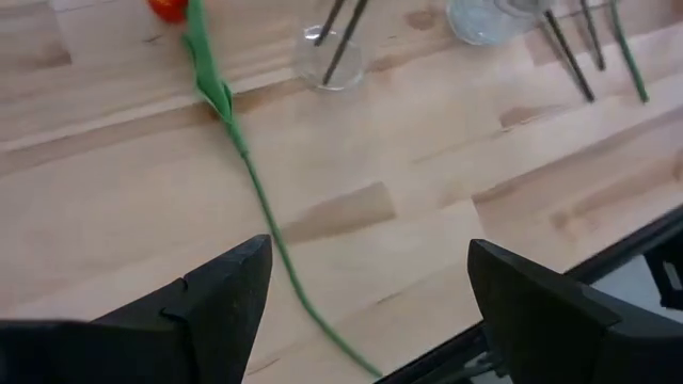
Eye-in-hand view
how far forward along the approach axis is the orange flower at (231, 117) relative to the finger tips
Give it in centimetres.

approx. 14.2 centimetres

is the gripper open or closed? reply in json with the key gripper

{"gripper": "open"}

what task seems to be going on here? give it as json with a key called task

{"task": "arranging artificial flowers in clear containers"}

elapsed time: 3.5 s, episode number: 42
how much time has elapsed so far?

3.5 seconds have elapsed so far.

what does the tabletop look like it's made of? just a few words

light-coloured wood

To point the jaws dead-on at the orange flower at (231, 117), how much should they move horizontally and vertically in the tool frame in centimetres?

8.7 centimetres left, 2.4 centimetres up

